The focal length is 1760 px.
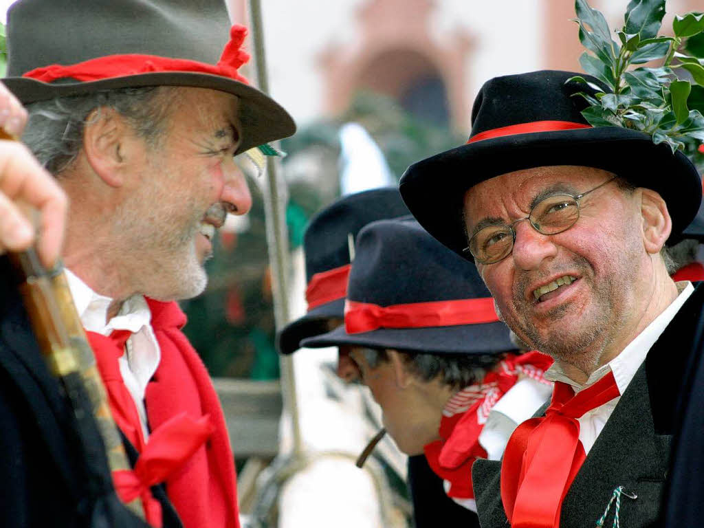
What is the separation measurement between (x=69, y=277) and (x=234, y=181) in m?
0.66

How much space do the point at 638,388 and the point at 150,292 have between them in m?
1.28

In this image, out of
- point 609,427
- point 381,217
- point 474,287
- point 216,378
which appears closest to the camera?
point 609,427

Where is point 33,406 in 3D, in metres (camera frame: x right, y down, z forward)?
(-0.56, 0.25, 3.07)

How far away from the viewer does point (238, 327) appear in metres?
14.2

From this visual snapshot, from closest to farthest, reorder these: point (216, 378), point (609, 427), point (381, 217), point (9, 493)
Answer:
point (9, 493)
point (609, 427)
point (381, 217)
point (216, 378)

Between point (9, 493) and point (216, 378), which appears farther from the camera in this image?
point (216, 378)

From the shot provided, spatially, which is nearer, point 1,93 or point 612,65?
point 1,93

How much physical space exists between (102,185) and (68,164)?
10 cm

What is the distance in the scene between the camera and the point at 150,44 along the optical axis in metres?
4.29

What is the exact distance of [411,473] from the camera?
6.63 meters

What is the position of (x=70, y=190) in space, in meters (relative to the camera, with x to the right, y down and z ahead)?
(-0.69, -0.18, 4.31)

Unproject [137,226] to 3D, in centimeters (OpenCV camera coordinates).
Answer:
(-52, -9, 430)

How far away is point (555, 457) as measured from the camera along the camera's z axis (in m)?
4.13

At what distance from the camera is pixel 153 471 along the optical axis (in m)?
3.49

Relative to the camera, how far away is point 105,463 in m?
2.56

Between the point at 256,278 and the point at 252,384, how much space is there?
2449mm

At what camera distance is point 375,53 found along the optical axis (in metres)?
52.0

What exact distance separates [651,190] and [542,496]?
954 millimetres

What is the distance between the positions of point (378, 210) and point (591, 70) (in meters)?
3.02

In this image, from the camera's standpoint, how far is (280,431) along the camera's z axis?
11.6m

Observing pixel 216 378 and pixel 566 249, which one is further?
pixel 216 378

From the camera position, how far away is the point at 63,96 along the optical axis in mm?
4215
